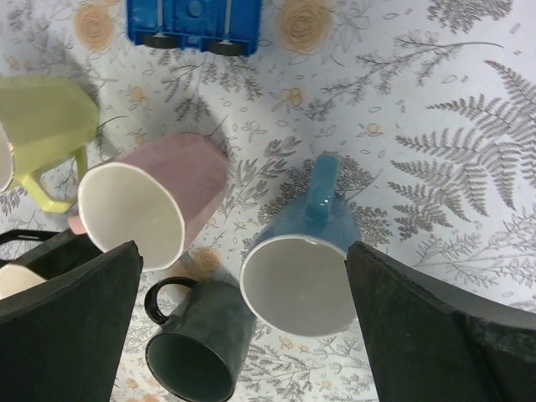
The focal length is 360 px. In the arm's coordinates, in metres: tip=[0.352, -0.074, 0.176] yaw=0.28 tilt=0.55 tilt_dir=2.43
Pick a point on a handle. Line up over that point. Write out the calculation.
Handle: at (158, 317)
Going straight down, the gripper lands at: (311, 147)
Gap right in the picture: about -0.117 m
Gap up in the picture: about -0.150 m
Picture right, in the arm's axes = (cos(yaw), sin(yaw)) = (cos(0.28), sin(0.28)) = (0.961, 0.276)
Picture up, in the arm's axes = (-sin(yaw), cos(yaw)) = (-0.276, 0.961)
Move = gap right * picture right + gap up * picture up = -0.117 * (0.961, 0.276) + (-0.150) * (-0.276, 0.961) = (-0.071, -0.176) m
Goal = tip + move = (0.352, -0.074) + (-0.071, -0.176) = (0.281, -0.250) m
Length of the move = sqrt((-0.071)^2 + (-0.176)^2) = 0.190 m
Lined up to begin with (within 0.02 m)? 0.190 >= 0.02, so no
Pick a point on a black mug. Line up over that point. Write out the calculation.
Black mug: at (185, 374)
Going straight down, the gripper lands at: (311, 147)
Gap right in the picture: about -0.100 m
Gap up in the picture: about -0.225 m
Picture right, in the arm's axes = (cos(yaw), sin(yaw)) = (cos(0.28), sin(0.28)) = (0.961, 0.276)
Picture up, in the arm's axes = (-sin(yaw), cos(yaw)) = (-0.276, 0.961)
Move = gap right * picture right + gap up * picture up = -0.100 * (0.961, 0.276) + (-0.225) * (-0.276, 0.961) = (-0.034, -0.244) m
Goal = tip + move = (0.352, -0.074) + (-0.034, -0.244) = (0.318, -0.318) m
Length of the move = sqrt((-0.034)^2 + (-0.244)^2) = 0.246 m
Lined up to begin with (within 0.02 m)? 0.246 >= 0.02, so no
